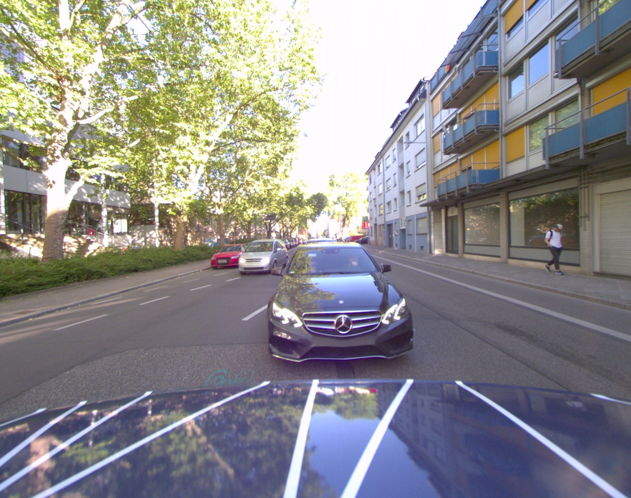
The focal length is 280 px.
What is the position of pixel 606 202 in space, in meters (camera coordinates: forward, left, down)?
(8.35, -8.80, -1.41)

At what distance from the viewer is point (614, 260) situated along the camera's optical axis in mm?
8254

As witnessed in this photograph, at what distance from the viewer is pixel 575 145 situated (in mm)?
7694

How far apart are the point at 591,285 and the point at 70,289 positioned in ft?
54.8

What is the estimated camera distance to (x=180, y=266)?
17377 millimetres

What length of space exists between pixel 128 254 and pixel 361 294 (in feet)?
51.1

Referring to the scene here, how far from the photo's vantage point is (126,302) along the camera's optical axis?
8510 mm

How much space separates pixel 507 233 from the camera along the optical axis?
503 inches

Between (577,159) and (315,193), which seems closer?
(577,159)

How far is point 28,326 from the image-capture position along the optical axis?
6.38 meters

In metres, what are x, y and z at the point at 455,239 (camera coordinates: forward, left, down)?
(17.86, -9.03, -0.65)

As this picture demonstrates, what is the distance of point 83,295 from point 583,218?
1660 centimetres

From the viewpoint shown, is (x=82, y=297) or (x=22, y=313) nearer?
(x=22, y=313)

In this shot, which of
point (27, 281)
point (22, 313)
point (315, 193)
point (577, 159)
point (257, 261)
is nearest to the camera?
point (22, 313)

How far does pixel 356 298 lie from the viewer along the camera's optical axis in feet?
12.2

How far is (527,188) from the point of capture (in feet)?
37.3

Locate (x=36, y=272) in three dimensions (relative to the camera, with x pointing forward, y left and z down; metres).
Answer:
(9.27, 9.23, 0.75)

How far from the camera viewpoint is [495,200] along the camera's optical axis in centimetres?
1362

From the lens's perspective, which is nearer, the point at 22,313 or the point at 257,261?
the point at 22,313

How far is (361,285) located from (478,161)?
14.3m

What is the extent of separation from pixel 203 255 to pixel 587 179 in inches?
855

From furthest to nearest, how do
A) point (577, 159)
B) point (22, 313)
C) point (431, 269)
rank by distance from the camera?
point (431, 269) > point (577, 159) > point (22, 313)

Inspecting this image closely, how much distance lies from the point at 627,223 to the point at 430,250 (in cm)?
1378
